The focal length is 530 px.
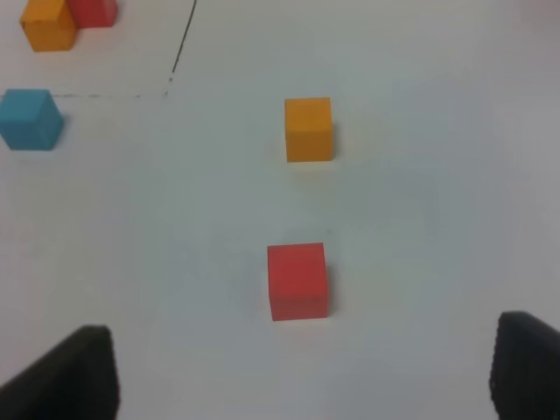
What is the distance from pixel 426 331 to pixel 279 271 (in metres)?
0.111

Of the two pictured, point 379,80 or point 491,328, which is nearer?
point 491,328

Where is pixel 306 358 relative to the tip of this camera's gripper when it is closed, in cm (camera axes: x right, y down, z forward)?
(1.4, 6.8, 23.4)

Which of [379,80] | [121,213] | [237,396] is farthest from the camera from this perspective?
[379,80]

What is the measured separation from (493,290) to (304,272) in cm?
14.3

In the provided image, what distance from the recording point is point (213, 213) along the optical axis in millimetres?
425

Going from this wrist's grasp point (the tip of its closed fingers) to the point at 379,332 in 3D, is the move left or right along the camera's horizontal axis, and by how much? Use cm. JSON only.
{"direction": "right", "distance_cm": 6.4}

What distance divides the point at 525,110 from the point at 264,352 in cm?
33.4

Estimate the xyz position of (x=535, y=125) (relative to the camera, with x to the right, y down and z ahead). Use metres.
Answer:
(0.229, -0.077, 0.487)

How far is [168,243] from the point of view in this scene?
40.7cm

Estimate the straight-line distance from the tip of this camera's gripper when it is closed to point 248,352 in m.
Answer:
0.246

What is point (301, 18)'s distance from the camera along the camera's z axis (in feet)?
1.915

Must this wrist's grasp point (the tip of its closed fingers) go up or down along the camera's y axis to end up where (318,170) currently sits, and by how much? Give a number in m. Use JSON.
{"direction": "up", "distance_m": 0.065}

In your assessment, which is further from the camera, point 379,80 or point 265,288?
point 379,80

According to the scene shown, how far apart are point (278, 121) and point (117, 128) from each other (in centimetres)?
14.5

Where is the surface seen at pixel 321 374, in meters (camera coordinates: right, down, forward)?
(0.026, 0.106, 0.347)

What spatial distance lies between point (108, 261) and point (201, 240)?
0.070m

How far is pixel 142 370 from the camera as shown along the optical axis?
0.348m

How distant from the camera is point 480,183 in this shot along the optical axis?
0.447 metres

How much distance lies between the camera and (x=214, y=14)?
0.588 metres

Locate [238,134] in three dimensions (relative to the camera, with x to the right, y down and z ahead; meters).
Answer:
(-0.039, -0.069, 0.479)

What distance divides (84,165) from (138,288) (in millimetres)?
133

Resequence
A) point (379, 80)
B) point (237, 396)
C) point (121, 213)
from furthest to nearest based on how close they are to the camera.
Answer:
point (379, 80), point (121, 213), point (237, 396)

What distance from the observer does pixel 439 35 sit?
0.567 m

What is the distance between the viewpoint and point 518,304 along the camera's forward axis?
0.380m

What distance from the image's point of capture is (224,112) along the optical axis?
0.496 meters
